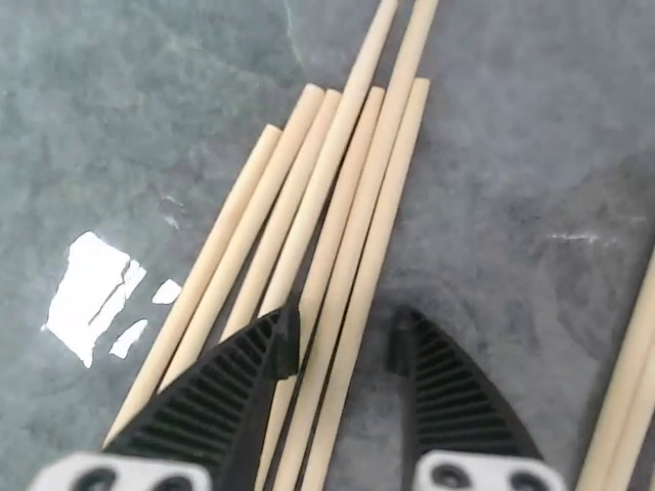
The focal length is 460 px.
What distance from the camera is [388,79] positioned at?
0.399ft

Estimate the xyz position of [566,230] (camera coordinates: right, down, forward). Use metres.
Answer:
(0.060, -0.004, 0.122)

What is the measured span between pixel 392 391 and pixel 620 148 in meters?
0.09

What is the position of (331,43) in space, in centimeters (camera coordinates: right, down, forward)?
(-0.2, -5.3, 12.1)

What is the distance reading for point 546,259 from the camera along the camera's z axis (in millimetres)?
123

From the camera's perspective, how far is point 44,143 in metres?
0.12

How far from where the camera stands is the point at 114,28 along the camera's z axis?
122 millimetres

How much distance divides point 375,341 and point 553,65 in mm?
86

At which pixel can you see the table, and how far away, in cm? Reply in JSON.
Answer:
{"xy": [513, 152], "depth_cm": 12.2}

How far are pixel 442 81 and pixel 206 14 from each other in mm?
64

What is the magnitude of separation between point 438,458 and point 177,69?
111mm

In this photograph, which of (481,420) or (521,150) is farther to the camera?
(521,150)

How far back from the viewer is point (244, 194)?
122 millimetres

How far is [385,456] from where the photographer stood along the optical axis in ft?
0.41

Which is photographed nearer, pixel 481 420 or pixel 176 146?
pixel 481 420

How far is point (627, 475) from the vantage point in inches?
4.70

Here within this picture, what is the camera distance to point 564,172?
12.2 centimetres
